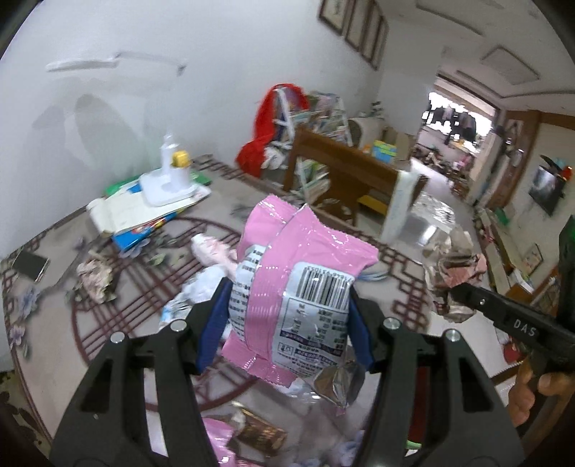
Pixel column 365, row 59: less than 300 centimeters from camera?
yep
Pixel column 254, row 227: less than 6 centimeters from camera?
nope
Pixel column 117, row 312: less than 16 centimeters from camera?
nope
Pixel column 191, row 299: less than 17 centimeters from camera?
nope
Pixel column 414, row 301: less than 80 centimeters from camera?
yep
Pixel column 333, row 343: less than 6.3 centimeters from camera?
nope
